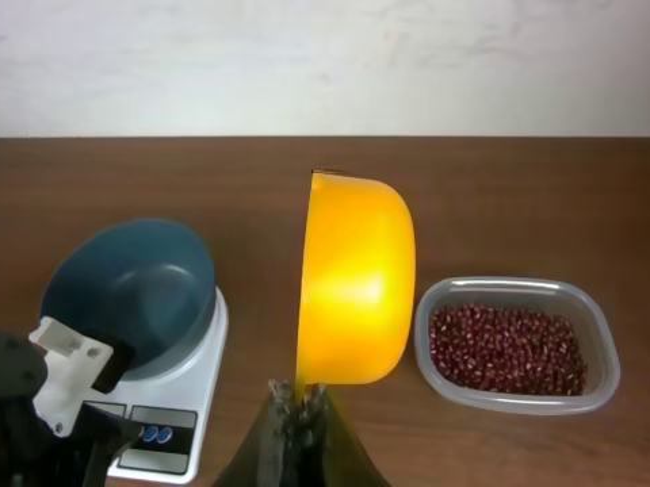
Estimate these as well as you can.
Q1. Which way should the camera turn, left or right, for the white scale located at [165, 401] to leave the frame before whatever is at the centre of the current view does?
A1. right

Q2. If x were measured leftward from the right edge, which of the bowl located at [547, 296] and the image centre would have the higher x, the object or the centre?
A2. the centre

